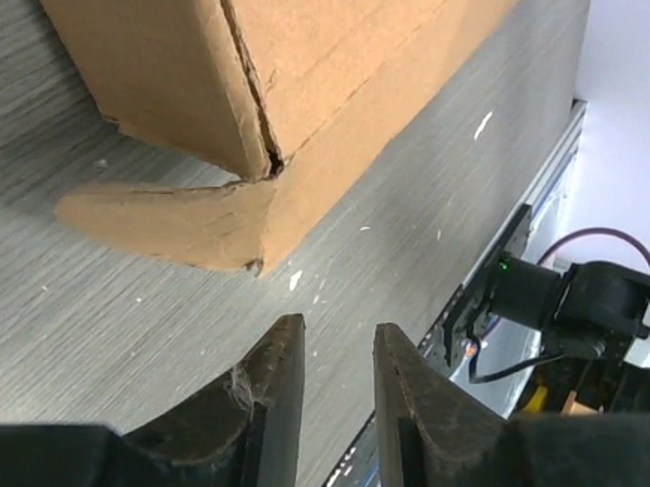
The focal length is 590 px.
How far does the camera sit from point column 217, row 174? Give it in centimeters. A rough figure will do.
22
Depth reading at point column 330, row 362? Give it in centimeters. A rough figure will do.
35
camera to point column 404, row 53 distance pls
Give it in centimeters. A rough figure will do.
18
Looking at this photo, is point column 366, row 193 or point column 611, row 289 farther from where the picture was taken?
point column 611, row 289
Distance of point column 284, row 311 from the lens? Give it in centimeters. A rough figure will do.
29
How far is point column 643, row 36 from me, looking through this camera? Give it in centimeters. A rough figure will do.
65
